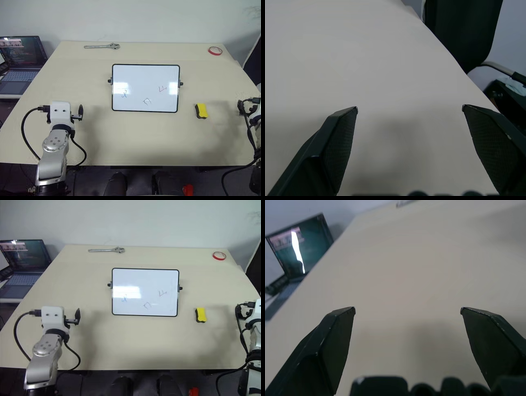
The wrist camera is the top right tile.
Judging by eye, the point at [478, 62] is 33 inches from the camera.
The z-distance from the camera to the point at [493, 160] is 3 inches.
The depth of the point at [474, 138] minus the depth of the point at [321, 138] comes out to 1 inch.
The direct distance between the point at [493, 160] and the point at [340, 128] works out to 3 inches.
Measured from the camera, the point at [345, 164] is 3 inches away.
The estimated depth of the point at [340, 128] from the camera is 3 inches.
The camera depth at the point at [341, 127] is 3 inches.
